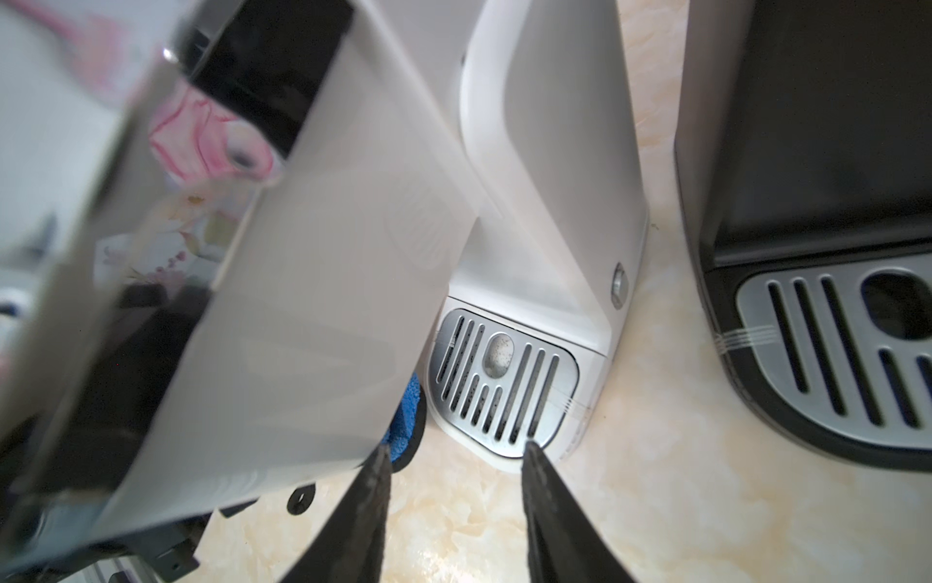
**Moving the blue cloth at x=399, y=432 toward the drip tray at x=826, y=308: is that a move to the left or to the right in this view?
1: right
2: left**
1

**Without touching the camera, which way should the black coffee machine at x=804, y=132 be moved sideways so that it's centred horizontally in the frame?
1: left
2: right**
1

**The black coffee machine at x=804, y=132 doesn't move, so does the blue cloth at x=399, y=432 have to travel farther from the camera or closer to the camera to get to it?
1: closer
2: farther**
1

